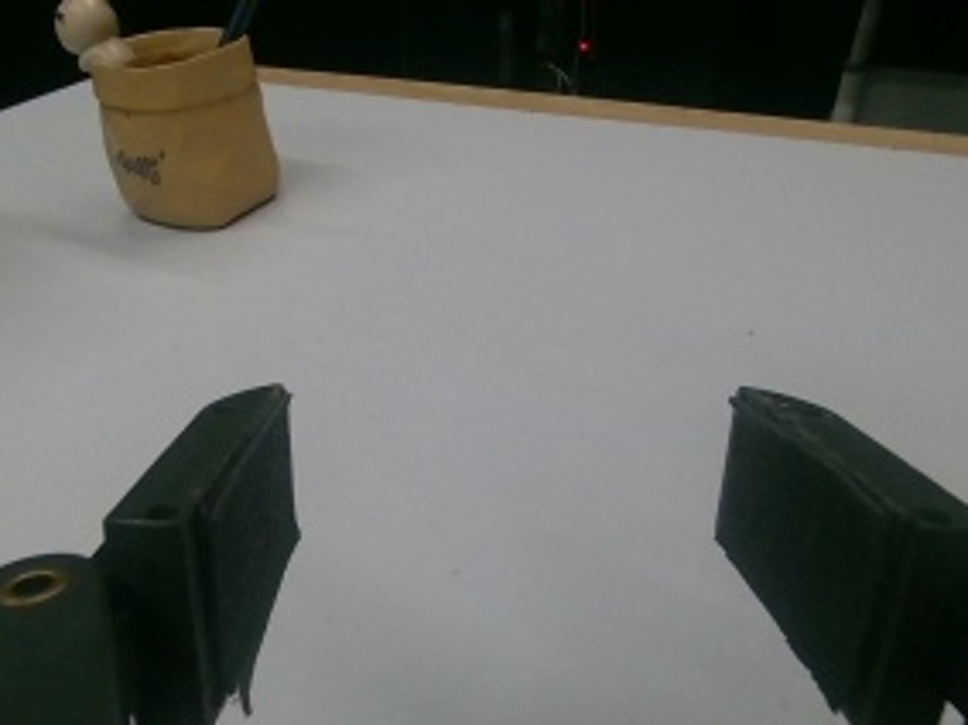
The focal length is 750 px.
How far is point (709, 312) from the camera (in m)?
0.267
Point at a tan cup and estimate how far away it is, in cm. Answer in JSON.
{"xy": [186, 128], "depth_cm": 33.4}
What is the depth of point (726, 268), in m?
0.289
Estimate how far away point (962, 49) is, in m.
1.304
